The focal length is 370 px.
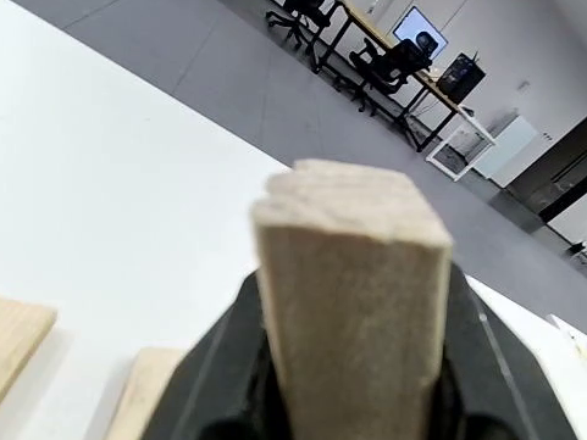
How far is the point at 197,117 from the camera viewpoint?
0.503 metres

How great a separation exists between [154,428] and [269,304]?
0.023m

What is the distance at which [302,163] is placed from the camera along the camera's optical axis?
0.237 feet

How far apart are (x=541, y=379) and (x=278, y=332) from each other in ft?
0.131

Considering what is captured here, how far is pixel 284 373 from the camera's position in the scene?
56 millimetres

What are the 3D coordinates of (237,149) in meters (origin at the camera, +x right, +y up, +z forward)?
(-0.074, 0.095, 0.513)

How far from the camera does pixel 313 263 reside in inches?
2.03

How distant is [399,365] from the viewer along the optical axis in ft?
0.174

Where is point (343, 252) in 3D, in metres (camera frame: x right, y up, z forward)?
(0.007, -0.005, 0.050)

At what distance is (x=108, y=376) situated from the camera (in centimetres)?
22.6

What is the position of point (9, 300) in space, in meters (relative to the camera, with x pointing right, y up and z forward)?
(-0.153, -0.044, 0.214)

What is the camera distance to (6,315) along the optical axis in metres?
0.210

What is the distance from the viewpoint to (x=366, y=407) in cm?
5.6

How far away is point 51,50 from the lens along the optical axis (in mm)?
419

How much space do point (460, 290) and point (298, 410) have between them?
3.5 centimetres
